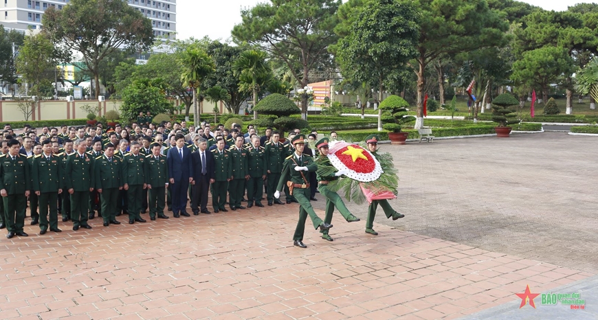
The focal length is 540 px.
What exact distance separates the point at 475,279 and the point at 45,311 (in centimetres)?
476

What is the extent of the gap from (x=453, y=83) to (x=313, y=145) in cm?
3993

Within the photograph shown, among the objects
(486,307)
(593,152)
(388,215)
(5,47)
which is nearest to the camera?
(486,307)

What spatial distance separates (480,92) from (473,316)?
3944cm

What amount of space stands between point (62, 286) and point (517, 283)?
5207 millimetres

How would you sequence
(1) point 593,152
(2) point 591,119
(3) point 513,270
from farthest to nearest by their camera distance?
1. (2) point 591,119
2. (1) point 593,152
3. (3) point 513,270

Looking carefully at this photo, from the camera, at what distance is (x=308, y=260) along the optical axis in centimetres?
717

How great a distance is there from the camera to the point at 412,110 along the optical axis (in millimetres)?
55188

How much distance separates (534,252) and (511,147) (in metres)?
17.7

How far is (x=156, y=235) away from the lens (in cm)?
849

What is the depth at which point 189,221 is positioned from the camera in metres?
9.52

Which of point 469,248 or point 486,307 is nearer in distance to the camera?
point 486,307

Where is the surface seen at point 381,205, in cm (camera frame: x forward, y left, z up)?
(862, -132, -73)

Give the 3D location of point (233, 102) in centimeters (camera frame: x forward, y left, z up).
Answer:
(3916, 475, 415)

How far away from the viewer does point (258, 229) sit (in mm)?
8906

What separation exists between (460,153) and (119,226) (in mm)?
15575

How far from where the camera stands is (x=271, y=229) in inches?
351

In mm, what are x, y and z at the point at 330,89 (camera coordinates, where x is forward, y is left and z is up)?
(59750, -3526, 7771)

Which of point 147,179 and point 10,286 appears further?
point 147,179

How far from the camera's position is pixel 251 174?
35.5 feet

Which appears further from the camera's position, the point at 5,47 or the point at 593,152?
the point at 5,47

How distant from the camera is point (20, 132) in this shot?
31.1 meters

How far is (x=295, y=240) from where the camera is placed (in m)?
7.87
